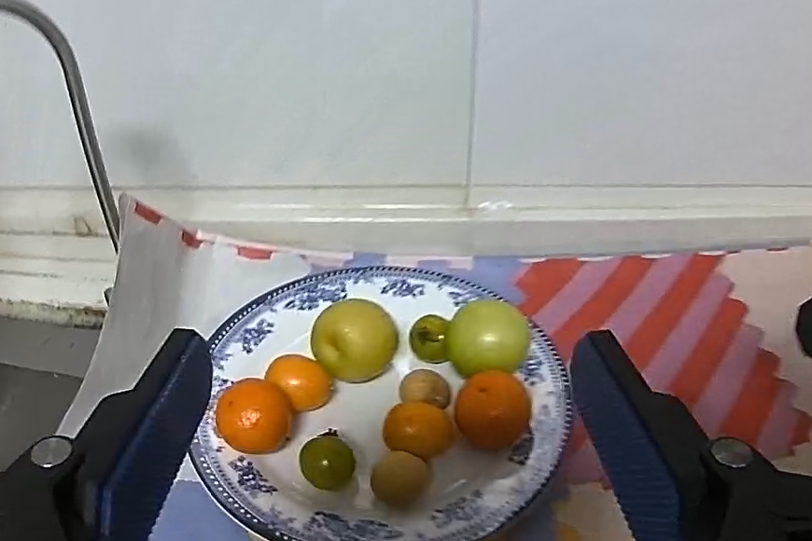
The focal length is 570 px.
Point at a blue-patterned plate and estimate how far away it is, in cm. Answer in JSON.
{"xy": [478, 490], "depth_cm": 25.3}
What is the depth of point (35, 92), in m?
0.376
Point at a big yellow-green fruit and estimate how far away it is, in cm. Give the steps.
Location: (353, 338)
Opposite edges: (326, 308), (383, 370)
Size in pixels = sqrt((383 - 326)**2 + (370 - 308)**2) = 84 px
Physical size ~ 4.7 cm
Depth = focal length * physical size / size in pixels = 570 * 4.7 / 84 = 31.9 cm
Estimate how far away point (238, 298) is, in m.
0.377
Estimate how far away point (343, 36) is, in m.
0.355
